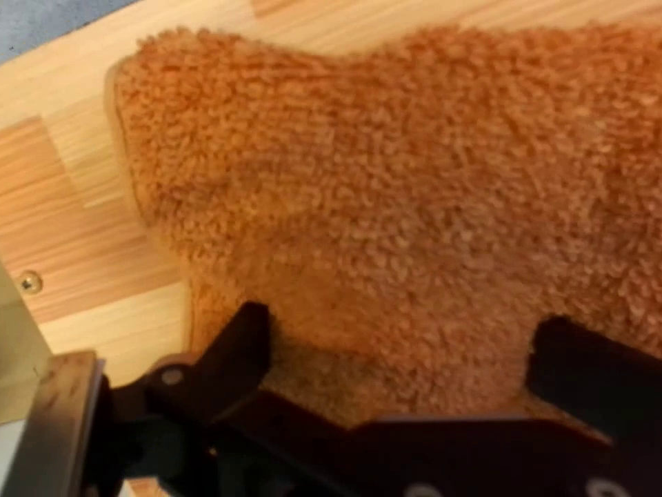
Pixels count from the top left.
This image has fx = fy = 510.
Need the farther of the point at (15, 331) and the point at (238, 313) from the camera.
Answer: the point at (15, 331)
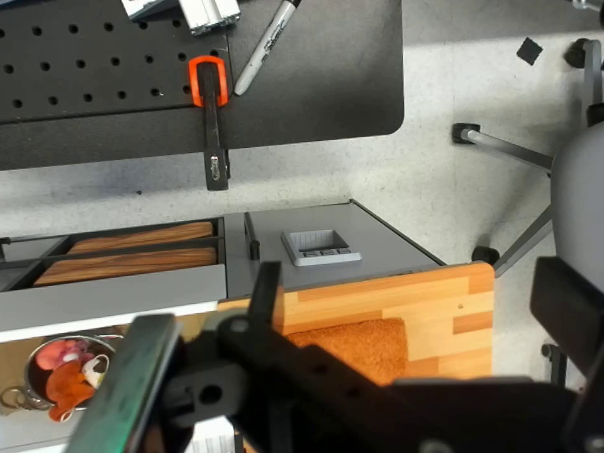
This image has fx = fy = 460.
Need the farther of the point at (59, 82) and the point at (182, 165) from the camera.
Answer: the point at (182, 165)
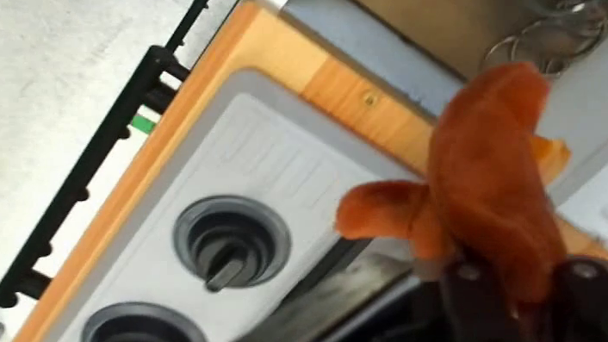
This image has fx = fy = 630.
Need the farther of the point at (174, 301) and the point at (583, 321) from the camera.
Answer: the point at (174, 301)
